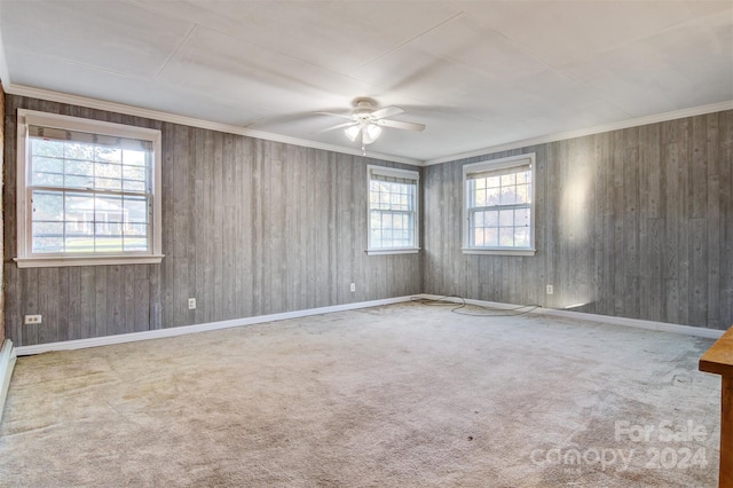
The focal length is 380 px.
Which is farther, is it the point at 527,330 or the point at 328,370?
the point at 527,330

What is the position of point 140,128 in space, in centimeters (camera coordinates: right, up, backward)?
(-248, 126, -420)

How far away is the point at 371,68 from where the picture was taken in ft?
10.4

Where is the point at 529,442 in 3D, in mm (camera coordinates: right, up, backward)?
(846, -1030, -1984)

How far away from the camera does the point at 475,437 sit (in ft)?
6.72

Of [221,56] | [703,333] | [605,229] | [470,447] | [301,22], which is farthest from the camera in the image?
[605,229]

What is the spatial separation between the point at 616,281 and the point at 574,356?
6.36ft

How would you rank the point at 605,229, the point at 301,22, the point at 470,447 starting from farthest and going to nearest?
the point at 605,229
the point at 301,22
the point at 470,447

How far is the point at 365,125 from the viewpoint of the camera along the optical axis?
408cm

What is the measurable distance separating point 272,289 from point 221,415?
2.94 m

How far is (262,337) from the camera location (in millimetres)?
4266

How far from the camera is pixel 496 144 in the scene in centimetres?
586

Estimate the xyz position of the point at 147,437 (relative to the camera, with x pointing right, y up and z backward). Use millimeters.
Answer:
(-1194, -1051, -2084)

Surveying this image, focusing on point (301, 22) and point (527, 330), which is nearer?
point (301, 22)

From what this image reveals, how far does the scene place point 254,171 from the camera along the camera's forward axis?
5.09 meters

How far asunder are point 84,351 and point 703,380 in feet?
17.4

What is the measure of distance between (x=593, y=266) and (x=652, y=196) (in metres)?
1.06

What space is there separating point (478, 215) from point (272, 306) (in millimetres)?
3581

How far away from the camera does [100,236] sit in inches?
158

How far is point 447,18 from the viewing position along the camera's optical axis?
2.47 metres

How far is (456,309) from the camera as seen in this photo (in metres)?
5.82

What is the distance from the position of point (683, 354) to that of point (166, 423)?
165 inches
